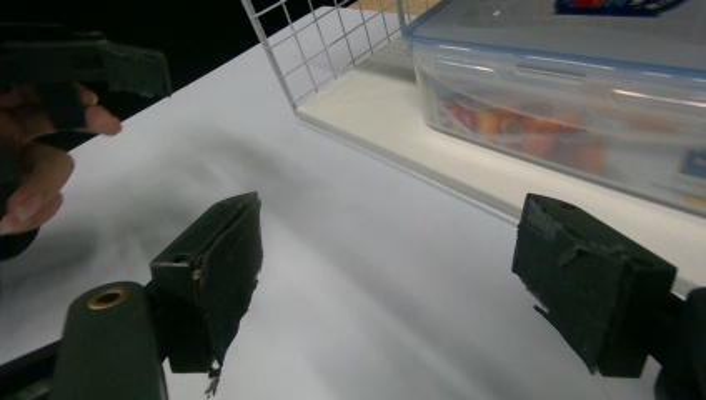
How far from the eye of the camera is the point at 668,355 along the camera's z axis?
63 millimetres

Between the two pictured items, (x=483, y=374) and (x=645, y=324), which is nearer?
(x=645, y=324)

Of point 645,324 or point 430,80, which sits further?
point 430,80

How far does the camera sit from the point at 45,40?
0.189 m

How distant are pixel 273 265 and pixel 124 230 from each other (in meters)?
0.151

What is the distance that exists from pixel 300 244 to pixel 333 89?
16.9 cm

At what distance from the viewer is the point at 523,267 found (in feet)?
0.310

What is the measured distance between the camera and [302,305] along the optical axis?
0.657ft

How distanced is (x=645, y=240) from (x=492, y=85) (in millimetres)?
101

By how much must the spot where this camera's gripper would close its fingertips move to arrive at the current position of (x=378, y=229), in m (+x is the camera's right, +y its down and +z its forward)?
(0.008, 0.009, 0.112)

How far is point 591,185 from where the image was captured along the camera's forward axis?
7.38 inches

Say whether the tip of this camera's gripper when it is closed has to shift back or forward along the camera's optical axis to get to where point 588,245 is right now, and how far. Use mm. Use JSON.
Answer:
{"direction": "back", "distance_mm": 40}

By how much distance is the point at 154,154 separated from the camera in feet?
1.213

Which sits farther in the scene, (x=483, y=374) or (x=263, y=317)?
(x=263, y=317)

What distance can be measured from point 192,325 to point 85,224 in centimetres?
31.6

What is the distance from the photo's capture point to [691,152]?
0.462 feet

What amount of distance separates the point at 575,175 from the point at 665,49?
0.239ft

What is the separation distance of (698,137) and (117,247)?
13.70 inches

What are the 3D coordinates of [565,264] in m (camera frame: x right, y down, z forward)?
(0.047, 0.014, 0.078)

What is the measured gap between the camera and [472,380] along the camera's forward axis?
153 mm

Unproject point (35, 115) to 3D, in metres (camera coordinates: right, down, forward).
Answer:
(-0.187, -0.051, 0.213)

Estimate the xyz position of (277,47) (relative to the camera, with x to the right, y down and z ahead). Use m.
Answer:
(-0.101, -0.210, 0.492)

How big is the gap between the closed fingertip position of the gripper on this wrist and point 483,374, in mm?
91

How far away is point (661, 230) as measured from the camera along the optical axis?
16.0 cm

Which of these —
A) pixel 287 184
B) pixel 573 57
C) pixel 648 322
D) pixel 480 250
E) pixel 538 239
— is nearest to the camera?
pixel 648 322

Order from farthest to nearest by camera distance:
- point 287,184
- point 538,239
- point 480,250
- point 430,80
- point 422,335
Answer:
1. point 287,184
2. point 430,80
3. point 480,250
4. point 422,335
5. point 538,239

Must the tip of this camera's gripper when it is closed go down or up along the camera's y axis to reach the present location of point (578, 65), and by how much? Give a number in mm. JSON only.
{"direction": "up", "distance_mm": 64}
